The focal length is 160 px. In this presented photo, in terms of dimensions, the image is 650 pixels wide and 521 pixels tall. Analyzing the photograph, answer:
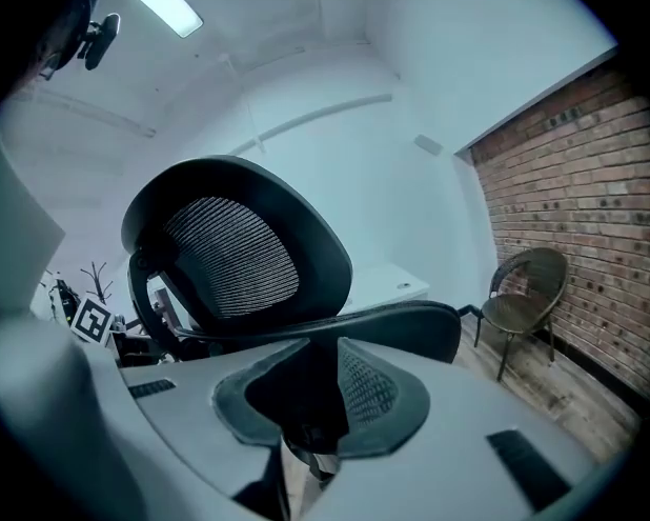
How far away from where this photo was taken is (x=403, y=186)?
1127 millimetres

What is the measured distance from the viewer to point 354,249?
49.39 inches

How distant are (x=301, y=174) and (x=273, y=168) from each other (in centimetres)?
25.4

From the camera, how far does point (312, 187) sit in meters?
1.210

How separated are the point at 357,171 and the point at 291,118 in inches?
29.90

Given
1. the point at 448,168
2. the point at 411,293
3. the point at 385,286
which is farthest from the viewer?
the point at 448,168

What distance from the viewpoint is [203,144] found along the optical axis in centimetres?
119.2

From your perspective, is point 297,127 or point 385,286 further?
point 297,127

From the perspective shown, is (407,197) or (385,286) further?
(407,197)

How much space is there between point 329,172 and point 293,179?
299 mm

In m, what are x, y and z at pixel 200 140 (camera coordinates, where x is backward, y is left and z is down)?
(-1.184, 1.327, -1.282)

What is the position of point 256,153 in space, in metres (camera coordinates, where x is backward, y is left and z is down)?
(-1.204, 0.619, -0.968)

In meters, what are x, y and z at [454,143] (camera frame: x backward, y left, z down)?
(-0.837, -0.986, -0.888)

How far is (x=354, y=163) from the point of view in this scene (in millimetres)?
1142

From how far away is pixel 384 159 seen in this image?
1.109m

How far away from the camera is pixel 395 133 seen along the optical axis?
41.48 inches

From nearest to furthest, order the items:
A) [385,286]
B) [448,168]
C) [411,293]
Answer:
[411,293] < [385,286] < [448,168]

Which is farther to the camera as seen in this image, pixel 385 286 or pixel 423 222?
pixel 423 222

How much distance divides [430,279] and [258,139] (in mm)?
1956

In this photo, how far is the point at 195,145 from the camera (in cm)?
119.8

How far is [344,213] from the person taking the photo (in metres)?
1.216

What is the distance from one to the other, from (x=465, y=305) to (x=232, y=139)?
8.999 ft

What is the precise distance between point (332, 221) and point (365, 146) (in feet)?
2.236
